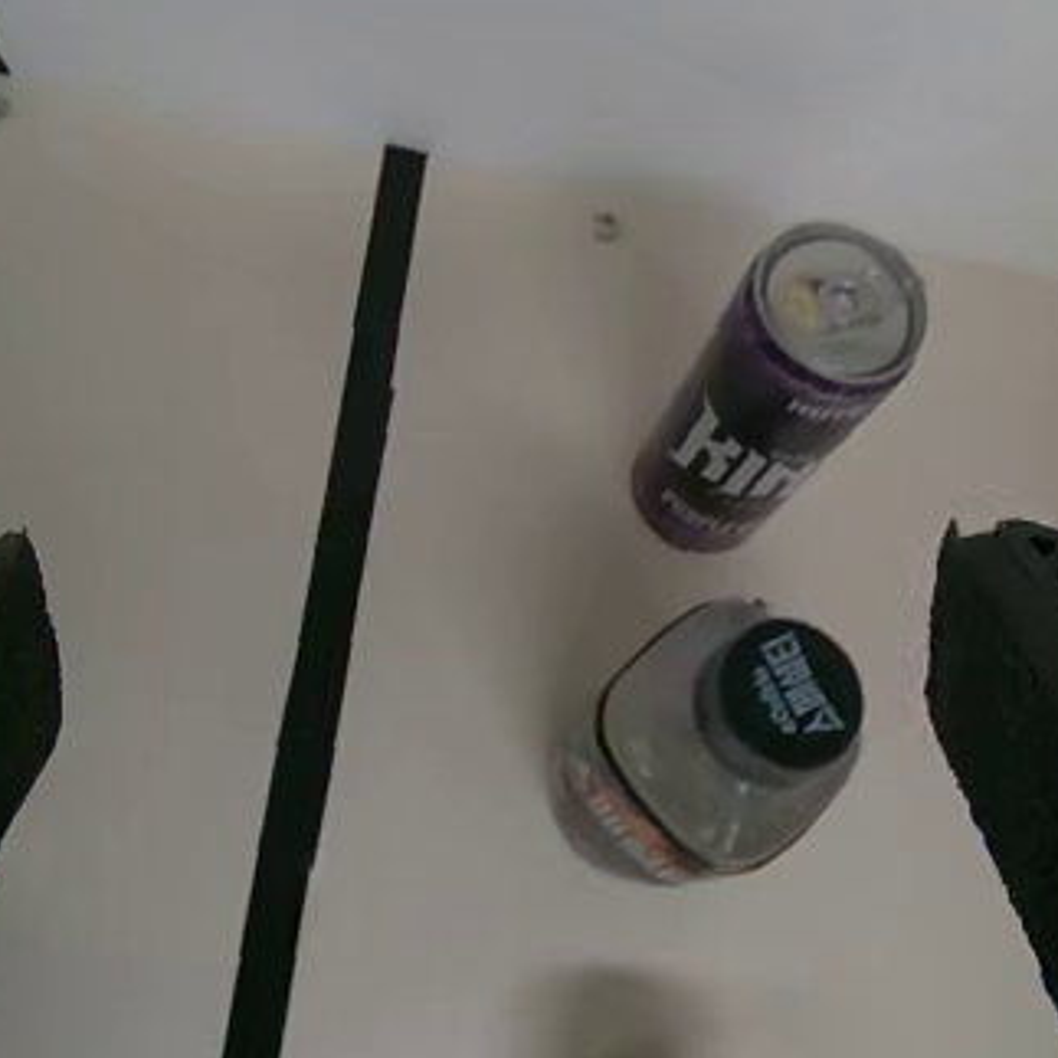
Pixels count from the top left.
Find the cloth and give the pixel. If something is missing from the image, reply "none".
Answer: none
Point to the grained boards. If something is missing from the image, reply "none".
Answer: none
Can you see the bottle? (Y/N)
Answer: Y
